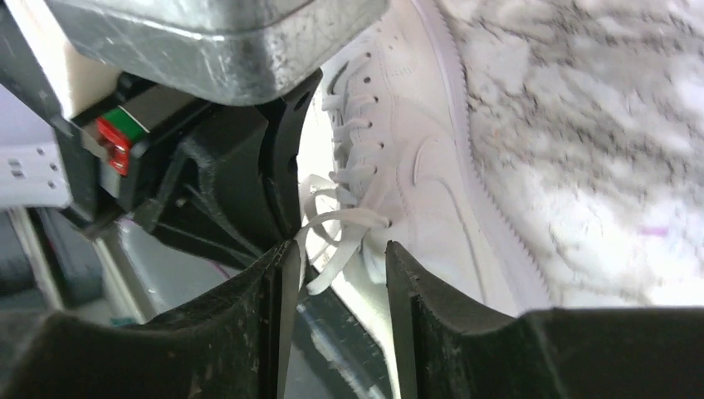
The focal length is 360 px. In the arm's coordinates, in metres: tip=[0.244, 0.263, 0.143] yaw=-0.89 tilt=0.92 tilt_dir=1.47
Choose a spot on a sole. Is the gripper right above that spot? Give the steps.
Sole: at (521, 273)
Where the gripper would land: (369, 236)
Error right in the picture ~ 0.037 m
Error up in the picture ~ -0.043 m
Picture right, in the arm's axes = (cos(yaw), sin(yaw)) = (cos(-0.89), sin(-0.89)) = (0.629, -0.777)
Picture up, in the arm's axes = (-sin(yaw), cos(yaw)) = (0.777, 0.629)
Move = error right * picture right + error up * picture up = 0.037 * (0.629, -0.777) + (-0.043) * (0.777, 0.629) = (-0.010, -0.056) m
Goal = tip + move = (0.244, 0.263) + (-0.010, -0.056) = (0.234, 0.207) m
Distance to move = sqrt((-0.010)**2 + (-0.056)**2) = 0.057 m
Lined up (within 0.02 m)? 0.057 >= 0.02, so no
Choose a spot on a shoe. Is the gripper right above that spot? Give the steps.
Shoe: at (404, 184)
Where the gripper would land: (369, 236)
Error right in the picture ~ 0.002 m
Error up in the picture ~ 0.019 m
Picture right, in the arm's axes = (cos(yaw), sin(yaw)) = (cos(-0.89), sin(-0.89)) = (0.629, -0.777)
Picture up, in the arm's axes = (-sin(yaw), cos(yaw)) = (0.777, 0.629)
Move = error right * picture right + error up * picture up = 0.002 * (0.629, -0.777) + 0.019 * (0.777, 0.629) = (0.016, 0.010) m
Goal = tip + move = (0.244, 0.263) + (0.016, 0.010) = (0.260, 0.273) m
Distance to move = sqrt(0.016**2 + 0.010**2) = 0.019 m
Lined up (within 0.02 m)? 0.019 < 0.02, so yes
